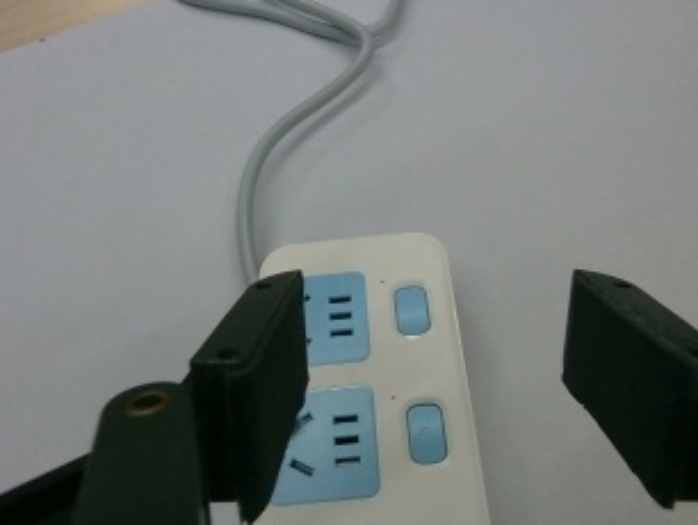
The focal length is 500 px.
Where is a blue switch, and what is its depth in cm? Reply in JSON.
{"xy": [425, 416], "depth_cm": 15.9}
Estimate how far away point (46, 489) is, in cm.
6.5
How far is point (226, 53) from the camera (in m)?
0.29
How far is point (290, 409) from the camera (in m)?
0.09
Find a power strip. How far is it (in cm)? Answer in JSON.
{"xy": [382, 478], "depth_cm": 15.1}
